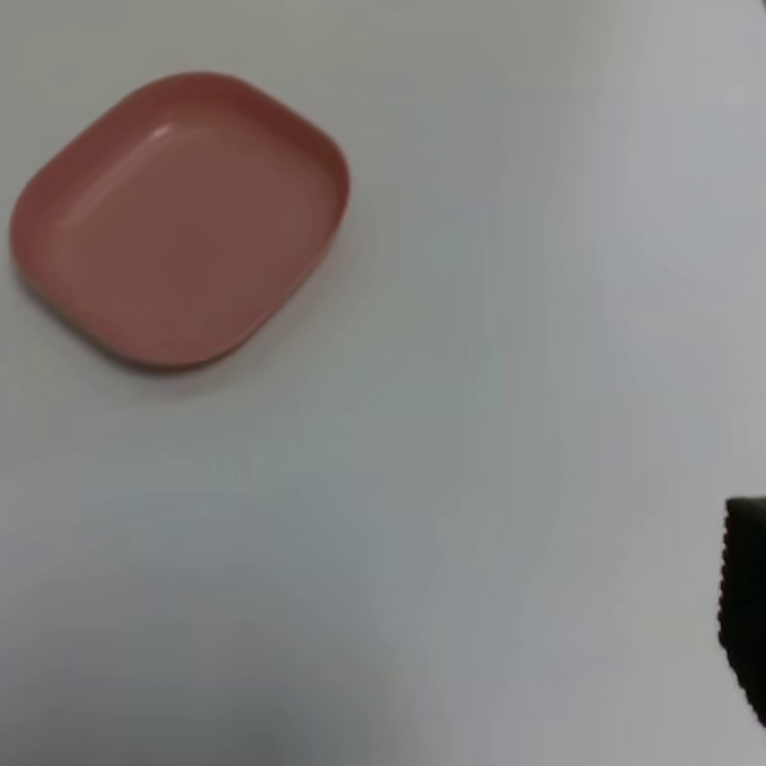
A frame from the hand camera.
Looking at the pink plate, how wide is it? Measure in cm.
14.7

